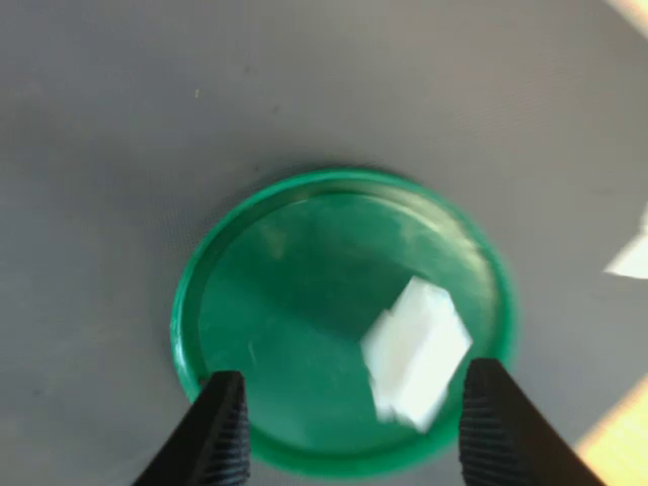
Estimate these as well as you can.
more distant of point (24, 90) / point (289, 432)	Point (289, 432)
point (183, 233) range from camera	14 centimetres
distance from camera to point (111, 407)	15 centimetres
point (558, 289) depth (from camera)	16 centimetres
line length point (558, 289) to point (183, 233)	9 centimetres
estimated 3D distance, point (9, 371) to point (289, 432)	7 centimetres
